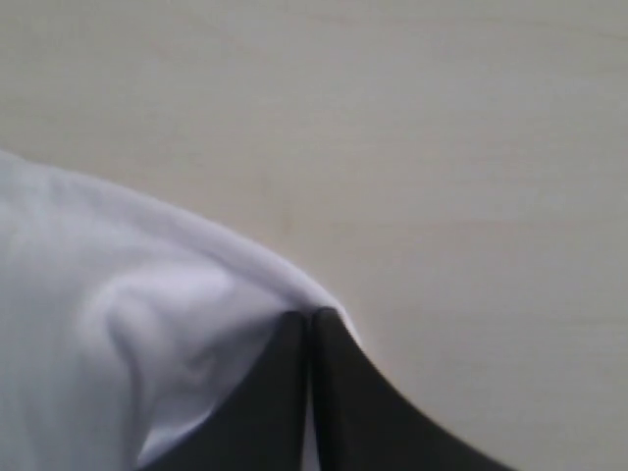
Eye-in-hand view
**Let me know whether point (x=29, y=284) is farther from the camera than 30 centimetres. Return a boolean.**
false

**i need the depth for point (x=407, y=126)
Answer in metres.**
0.127 metres

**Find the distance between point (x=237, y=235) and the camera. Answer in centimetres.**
12.2 centimetres

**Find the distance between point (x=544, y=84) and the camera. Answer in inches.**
5.0 inches

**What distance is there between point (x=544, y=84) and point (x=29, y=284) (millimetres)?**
138 millimetres

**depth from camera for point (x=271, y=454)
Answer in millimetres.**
62 millimetres

